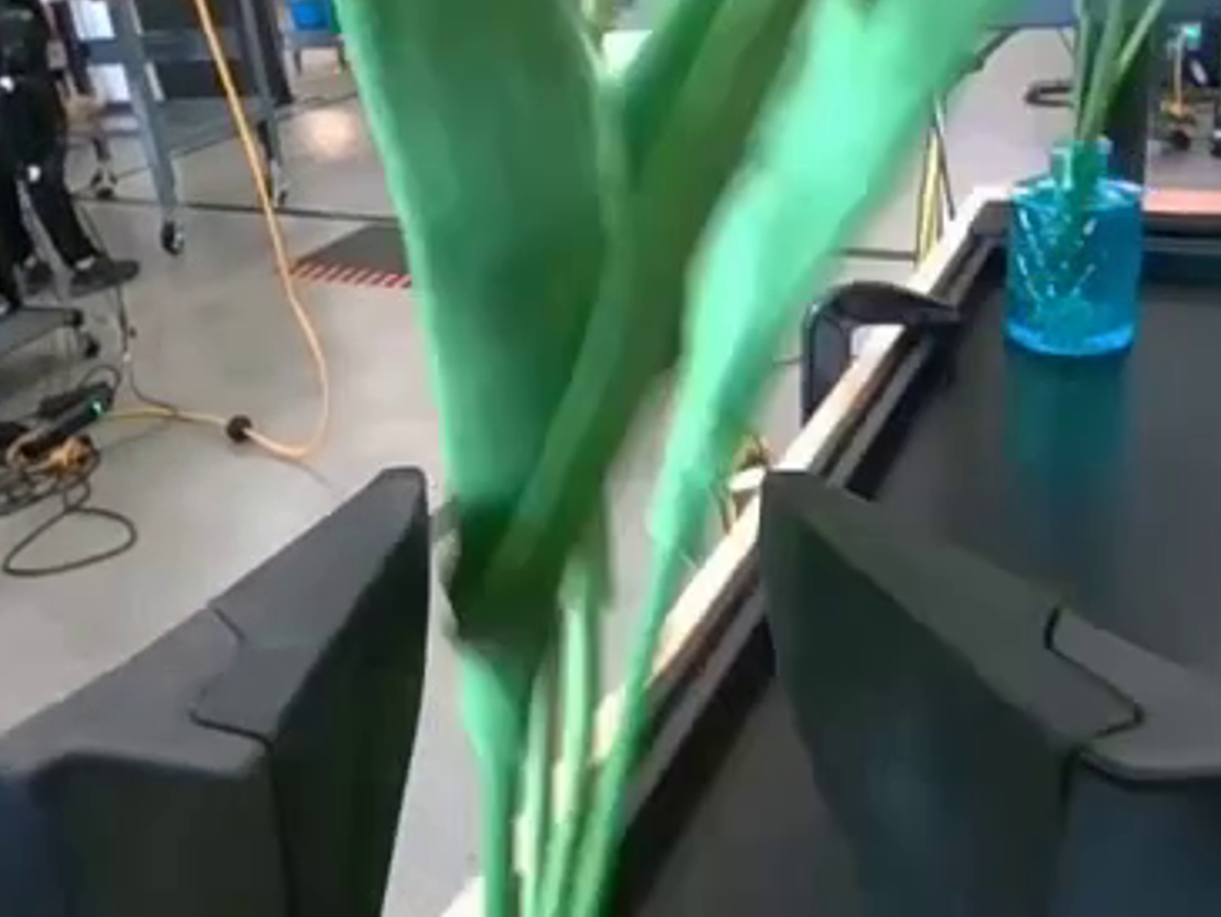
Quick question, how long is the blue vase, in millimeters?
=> 109 mm
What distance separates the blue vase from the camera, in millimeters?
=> 550 mm
